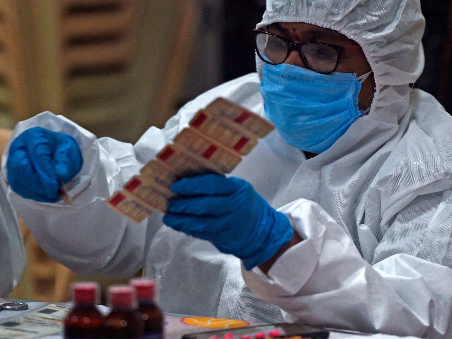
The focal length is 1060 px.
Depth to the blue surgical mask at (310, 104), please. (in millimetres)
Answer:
1521 mm
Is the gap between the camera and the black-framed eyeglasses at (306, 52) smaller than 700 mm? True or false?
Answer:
False
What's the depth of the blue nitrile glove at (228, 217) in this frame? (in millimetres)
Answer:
1217 mm
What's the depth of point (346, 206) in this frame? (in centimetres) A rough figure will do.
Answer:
150 cm
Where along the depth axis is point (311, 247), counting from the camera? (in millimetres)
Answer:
1261 mm
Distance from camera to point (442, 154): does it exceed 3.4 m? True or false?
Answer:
False
